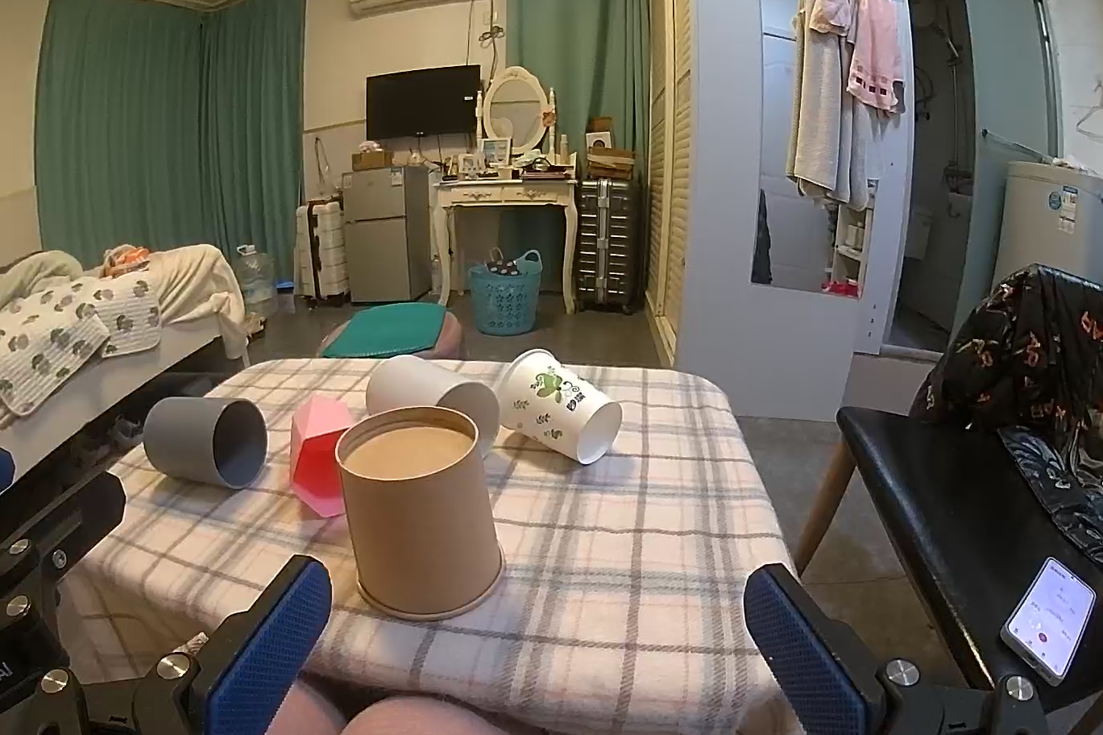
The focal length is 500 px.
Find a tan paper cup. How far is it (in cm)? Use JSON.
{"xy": [421, 512], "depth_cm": 22.0}
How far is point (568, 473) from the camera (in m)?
0.371
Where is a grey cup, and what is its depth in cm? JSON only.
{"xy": [207, 441], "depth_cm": 30.8}
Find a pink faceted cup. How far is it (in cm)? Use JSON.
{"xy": [317, 458], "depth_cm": 30.2}
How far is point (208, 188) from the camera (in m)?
2.855
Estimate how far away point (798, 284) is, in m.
1.367
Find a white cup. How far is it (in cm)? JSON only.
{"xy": [429, 393], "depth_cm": 34.7}
